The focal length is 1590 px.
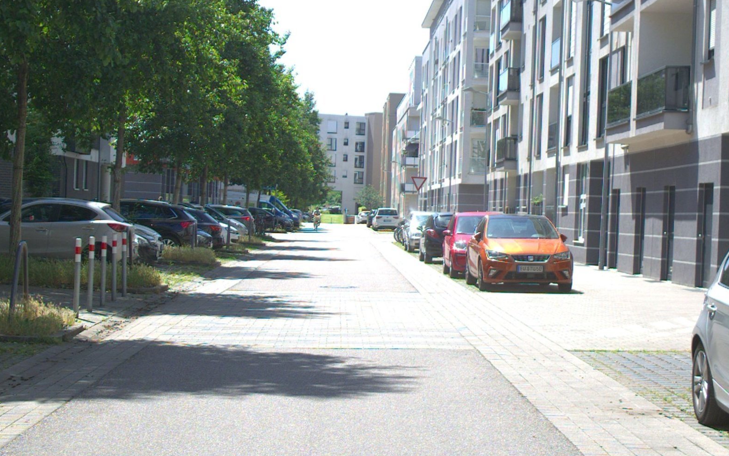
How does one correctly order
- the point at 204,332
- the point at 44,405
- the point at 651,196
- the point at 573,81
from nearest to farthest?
the point at 44,405, the point at 204,332, the point at 651,196, the point at 573,81

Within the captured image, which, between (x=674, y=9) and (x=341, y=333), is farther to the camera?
(x=674, y=9)

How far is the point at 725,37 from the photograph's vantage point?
32214 mm

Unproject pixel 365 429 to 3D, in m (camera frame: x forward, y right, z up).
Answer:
(10.89, 0.01, -1.37)

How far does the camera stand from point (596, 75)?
49053 millimetres

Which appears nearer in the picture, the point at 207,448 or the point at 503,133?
the point at 207,448

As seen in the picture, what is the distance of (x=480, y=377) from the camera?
14.4m

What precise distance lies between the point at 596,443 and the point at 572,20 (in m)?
46.9

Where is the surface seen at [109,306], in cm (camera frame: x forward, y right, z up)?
(2282, -368, -112)

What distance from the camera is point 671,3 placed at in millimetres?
34919

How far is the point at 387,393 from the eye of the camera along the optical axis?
13.1 m

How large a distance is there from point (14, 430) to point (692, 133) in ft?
85.2

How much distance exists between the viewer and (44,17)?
57.6 ft

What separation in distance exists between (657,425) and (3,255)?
716 inches

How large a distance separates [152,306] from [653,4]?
17559 millimetres

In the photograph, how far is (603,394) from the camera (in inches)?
522

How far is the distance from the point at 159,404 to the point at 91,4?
304 inches

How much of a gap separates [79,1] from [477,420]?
9.08m

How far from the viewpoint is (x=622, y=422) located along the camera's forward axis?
456 inches

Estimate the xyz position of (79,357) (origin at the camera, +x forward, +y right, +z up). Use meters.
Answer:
(16.22, -2.92, -1.31)

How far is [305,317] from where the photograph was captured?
2187 cm

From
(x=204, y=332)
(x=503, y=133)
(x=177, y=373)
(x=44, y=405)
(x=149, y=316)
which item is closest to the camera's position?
(x=44, y=405)

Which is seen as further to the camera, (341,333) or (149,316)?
(149,316)
